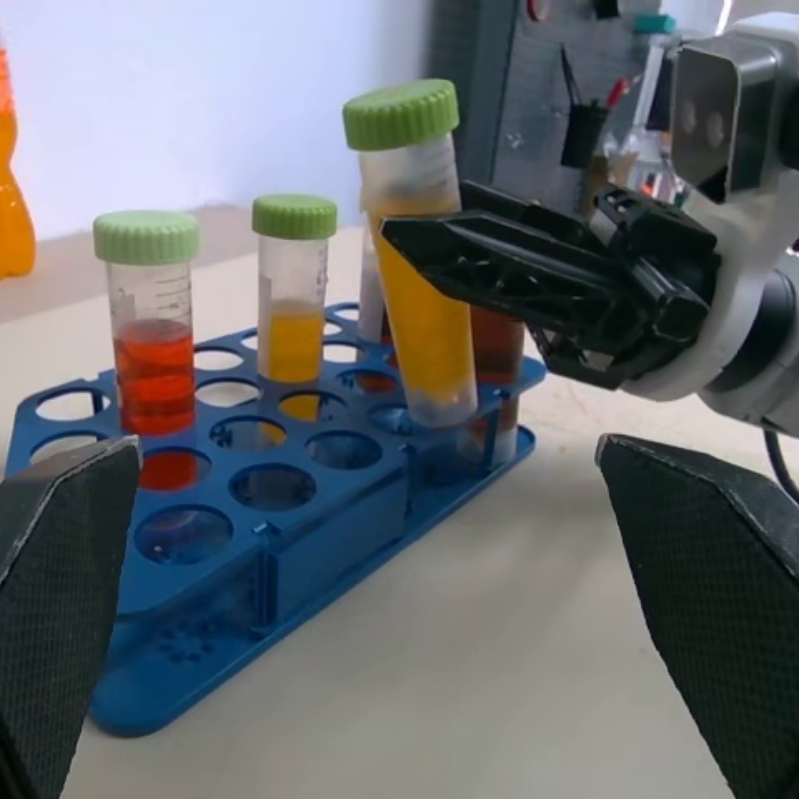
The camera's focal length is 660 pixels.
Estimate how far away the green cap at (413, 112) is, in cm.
19.3
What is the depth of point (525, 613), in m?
0.228
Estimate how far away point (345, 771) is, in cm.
17.3
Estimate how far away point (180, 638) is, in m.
0.206
